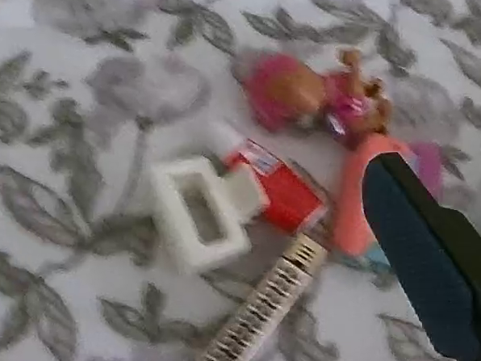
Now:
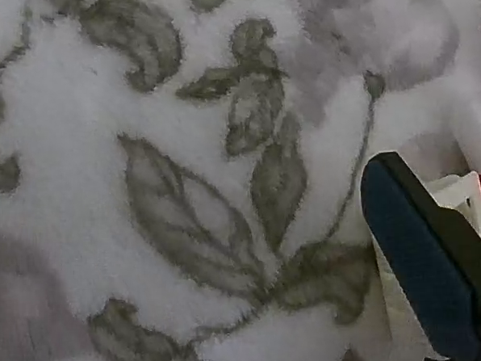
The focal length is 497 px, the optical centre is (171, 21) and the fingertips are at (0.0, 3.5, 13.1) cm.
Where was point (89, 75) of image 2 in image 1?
out of view
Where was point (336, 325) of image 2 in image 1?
[135, 265]
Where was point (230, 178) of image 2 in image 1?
[56, 183]
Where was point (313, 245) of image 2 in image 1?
[110, 216]
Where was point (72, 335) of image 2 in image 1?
out of view
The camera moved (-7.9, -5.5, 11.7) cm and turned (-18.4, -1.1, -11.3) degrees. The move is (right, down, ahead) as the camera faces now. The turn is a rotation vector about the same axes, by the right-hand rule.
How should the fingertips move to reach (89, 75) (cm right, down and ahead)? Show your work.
In image 1: out of view, so can't triangulate
Estimated depth ≈ 14.1 cm
Right of the camera = (x - centre x) × depth / focal length = (89 - 171) × 14.1 / 497 = -2.3 cm
Down from the camera = (y - centre y) × depth / focal length = (75 - 21) × 14.1 / 497 = 1.5 cm
Offset = (right, down, depth) - fingertips = (-2.3, 1.5, 14.1) - (0.0, 3.5, 13.1) = (-2.3, -2.0, 1.0) cm
Between the fingers? no
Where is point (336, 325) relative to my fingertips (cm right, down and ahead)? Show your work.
In image 1: (135, 265)
Lens distortion: too large to triangulate
Estimated depth ≈ 12.5 cm
Right of the camera ≈ 5.0 cm
Down from the camera ≈ 9.2 cm
Offset = (right, down, depth) - fingertips = (5.0, 9.2, 12.5) - (0.0, 3.5, 13.1) = (5.0, 5.7, -0.6) cm
Between the fingers? no
